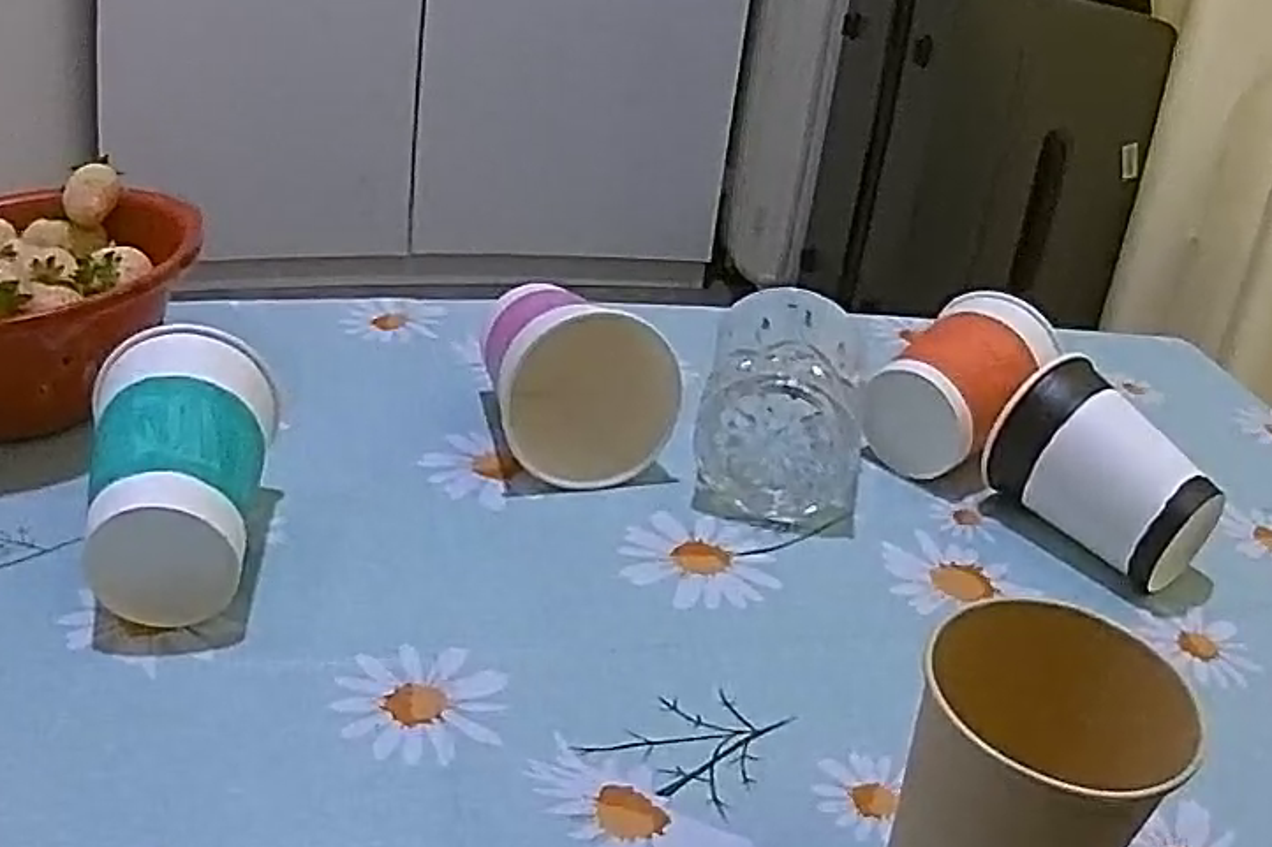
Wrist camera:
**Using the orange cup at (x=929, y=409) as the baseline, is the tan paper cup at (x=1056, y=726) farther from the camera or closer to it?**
Closer

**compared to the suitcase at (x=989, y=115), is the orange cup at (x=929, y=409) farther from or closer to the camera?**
Closer

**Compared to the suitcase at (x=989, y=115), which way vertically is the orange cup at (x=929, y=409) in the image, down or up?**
Down

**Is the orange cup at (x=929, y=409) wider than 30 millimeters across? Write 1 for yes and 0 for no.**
1

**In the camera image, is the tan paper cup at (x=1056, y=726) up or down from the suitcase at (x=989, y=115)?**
Down

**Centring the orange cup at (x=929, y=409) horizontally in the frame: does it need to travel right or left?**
Left

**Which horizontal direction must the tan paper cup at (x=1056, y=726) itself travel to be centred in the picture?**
Left

